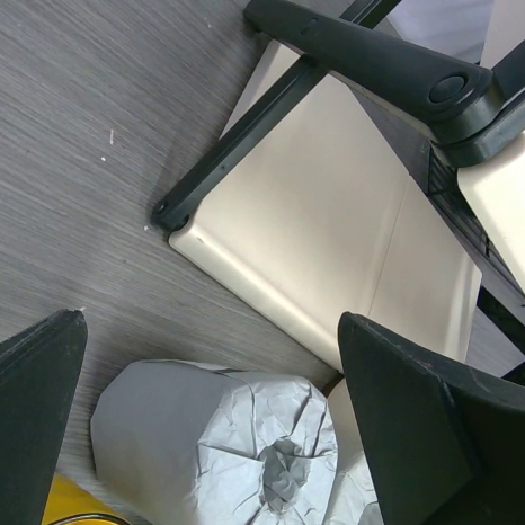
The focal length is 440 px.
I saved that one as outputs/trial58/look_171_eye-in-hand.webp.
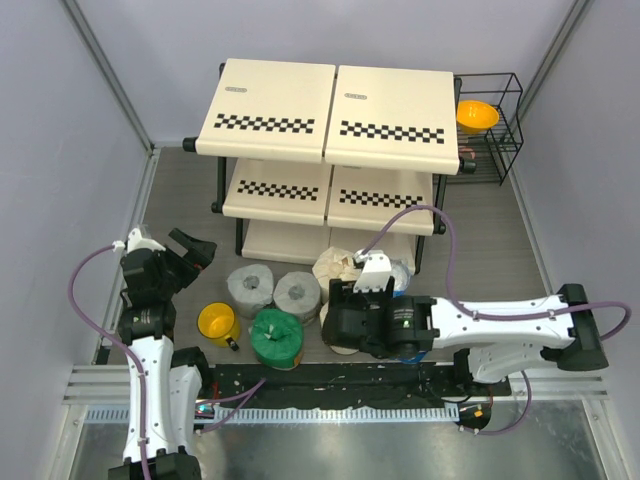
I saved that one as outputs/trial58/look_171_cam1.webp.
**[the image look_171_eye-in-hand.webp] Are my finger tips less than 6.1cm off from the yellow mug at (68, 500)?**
No.

